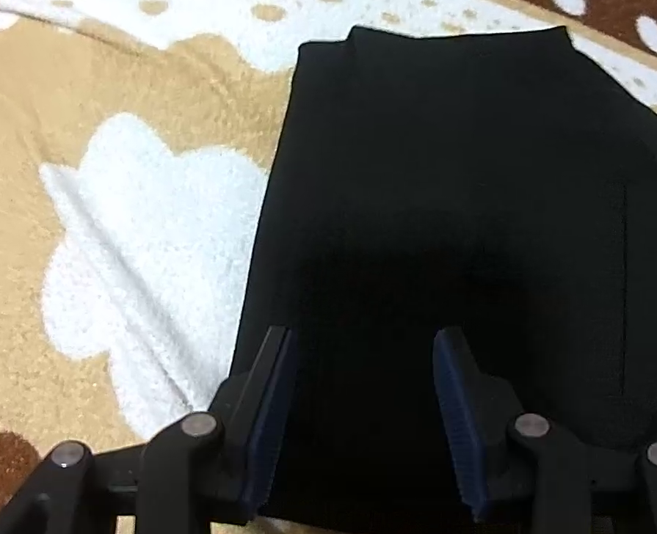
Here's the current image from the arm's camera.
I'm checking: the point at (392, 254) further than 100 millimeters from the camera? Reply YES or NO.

YES

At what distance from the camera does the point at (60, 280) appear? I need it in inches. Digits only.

7.0

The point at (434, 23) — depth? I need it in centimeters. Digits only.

20.1

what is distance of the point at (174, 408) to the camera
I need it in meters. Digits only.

0.166

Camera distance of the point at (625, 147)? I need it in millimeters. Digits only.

176

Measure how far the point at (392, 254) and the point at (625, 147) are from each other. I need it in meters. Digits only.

0.128

